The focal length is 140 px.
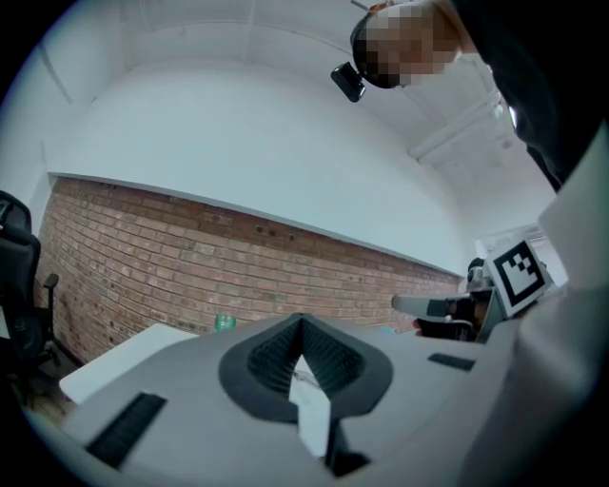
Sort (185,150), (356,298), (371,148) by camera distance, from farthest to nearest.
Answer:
1. (371,148)
2. (356,298)
3. (185,150)

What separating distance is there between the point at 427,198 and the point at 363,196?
1150 mm

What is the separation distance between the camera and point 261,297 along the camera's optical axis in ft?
2.376

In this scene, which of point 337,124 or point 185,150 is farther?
point 337,124

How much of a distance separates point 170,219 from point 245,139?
24.47 inches

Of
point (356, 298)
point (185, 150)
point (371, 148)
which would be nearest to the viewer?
point (185, 150)

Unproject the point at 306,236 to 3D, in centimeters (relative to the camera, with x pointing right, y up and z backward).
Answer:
(2.4, 4.8, -87.5)

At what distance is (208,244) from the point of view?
67.9cm

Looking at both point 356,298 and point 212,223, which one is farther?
point 356,298

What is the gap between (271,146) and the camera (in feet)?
2.428

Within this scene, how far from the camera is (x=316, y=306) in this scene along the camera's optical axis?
0.817 metres

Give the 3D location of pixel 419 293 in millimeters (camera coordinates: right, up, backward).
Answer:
(1192, -507, -1195)

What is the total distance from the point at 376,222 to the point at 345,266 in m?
0.372

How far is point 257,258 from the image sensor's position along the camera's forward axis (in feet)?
2.480

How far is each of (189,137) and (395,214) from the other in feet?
4.903

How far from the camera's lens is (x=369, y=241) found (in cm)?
85.9

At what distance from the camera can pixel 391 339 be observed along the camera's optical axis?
6.4 centimetres

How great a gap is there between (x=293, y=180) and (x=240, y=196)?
0.981 feet

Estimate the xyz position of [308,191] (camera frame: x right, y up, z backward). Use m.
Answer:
(0.033, 0.292, -0.769)

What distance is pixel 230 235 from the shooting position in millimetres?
727

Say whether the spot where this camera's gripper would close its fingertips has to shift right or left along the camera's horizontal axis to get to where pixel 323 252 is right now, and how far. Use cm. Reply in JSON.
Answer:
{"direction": "right", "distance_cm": 11.9}

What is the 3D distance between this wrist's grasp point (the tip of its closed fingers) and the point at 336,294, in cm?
83.7

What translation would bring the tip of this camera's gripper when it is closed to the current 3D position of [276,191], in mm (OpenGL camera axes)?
(-143, 323, -594)

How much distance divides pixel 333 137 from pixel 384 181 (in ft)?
1.802

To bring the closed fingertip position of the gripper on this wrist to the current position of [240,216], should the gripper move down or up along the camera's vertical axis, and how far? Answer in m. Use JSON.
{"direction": "up", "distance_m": 0.210}

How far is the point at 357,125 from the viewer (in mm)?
1103

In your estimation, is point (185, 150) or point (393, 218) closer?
point (185, 150)
